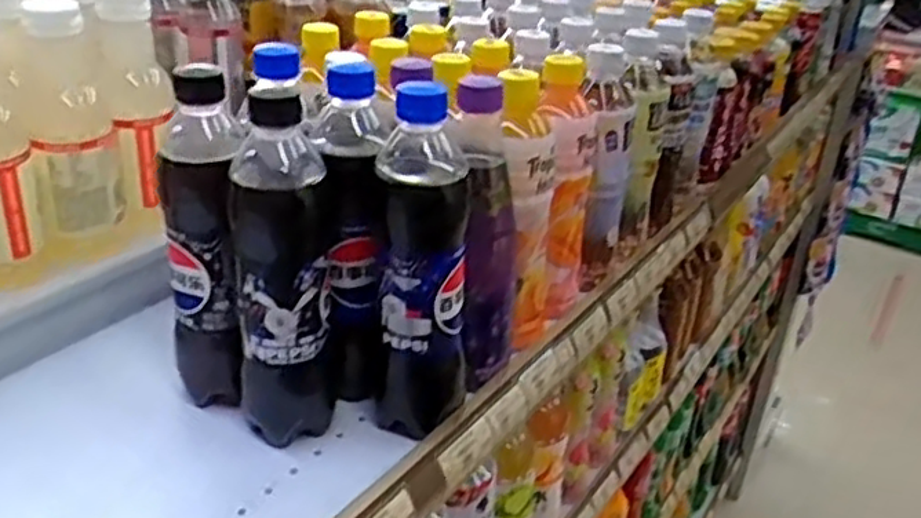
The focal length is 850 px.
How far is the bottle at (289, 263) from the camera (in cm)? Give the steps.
Edges: (275, 82), (287, 446)
Physical size ≈ 23.0 cm
Size in pixels = sqrt((287 - 275)^2 + (446 - 82)^2) = 364 px
Distance from the camera = focal length * physical size / size in pixels = 850 * 23.0 / 364 = 53.7 cm
